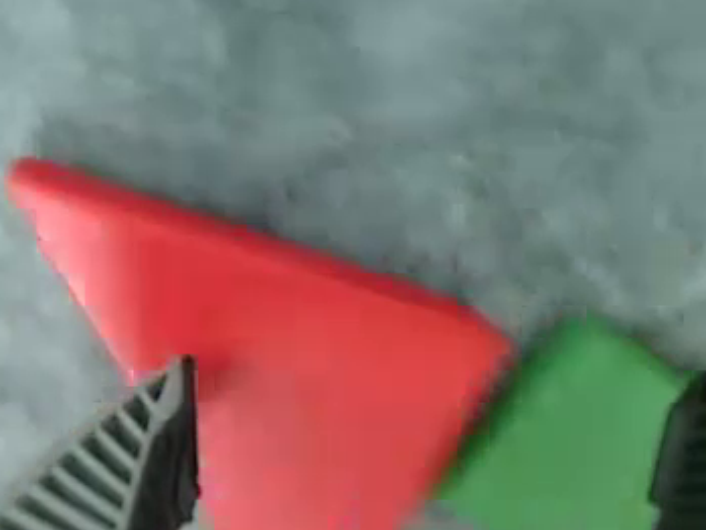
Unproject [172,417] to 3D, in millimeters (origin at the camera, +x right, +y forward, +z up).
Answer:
(-21, 106, -18)

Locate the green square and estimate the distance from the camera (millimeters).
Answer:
[571,446], 132 millimeters

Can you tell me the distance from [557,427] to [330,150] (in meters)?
0.051

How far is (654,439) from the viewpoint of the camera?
0.133 metres

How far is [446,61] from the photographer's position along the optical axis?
114mm

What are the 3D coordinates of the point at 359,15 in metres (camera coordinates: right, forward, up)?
(0.001, 0.110, 0.030)

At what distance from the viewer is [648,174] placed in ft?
0.406

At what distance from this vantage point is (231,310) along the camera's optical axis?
0.116 meters

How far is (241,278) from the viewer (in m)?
0.114

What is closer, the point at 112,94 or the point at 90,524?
the point at 90,524

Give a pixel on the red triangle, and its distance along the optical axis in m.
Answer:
(276,395), 0.123 m

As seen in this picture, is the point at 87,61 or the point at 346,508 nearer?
the point at 87,61

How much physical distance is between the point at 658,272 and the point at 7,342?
91 millimetres

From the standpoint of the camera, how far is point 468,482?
0.133 meters

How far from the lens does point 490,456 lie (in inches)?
5.18

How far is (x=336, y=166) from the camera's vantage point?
0.390ft

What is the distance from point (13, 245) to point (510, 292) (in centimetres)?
6.8

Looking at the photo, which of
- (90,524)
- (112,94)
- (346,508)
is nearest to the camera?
(90,524)
